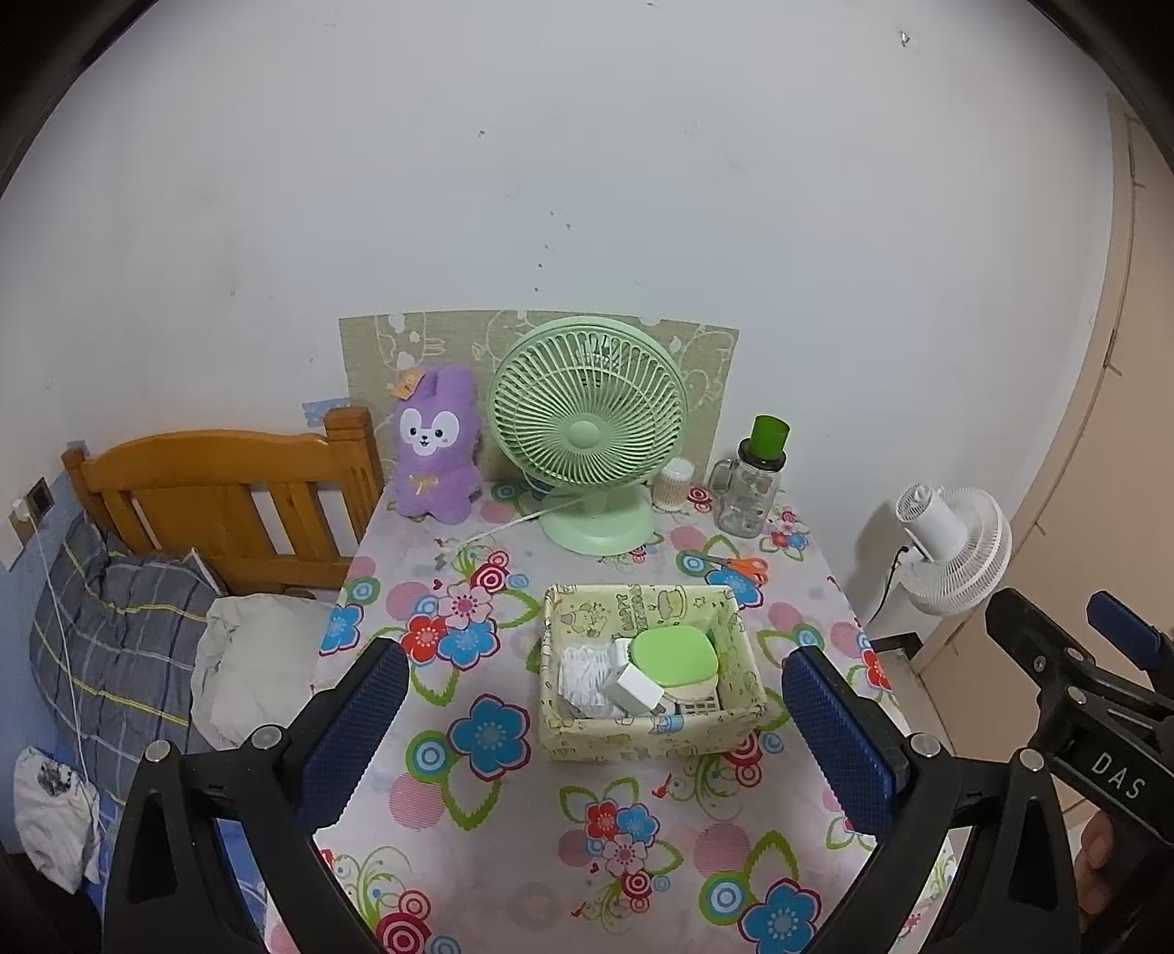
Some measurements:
Operator: From the camera's view, does the purple plush rabbit sit to the right or to the left of the small cotton-swab jar?
Robot: left
Operator: Measured from the camera, is the mint-green desk fan closer or farther than the small cotton-swab jar?
Robot: closer
Operator: in the photo, does the pale yellow printed fabric basket at (580, 614) have to go down or up to get to the purple plush rabbit?
Robot: up
Operator: To head to the pale yellow printed fabric basket at (580, 614), should the mint-green desk fan move down or up in the image?
Robot: down
Operator: Is the mint-green desk fan too wide for a parallel gripper with a 5 in stroke? (yes/no)
Robot: yes
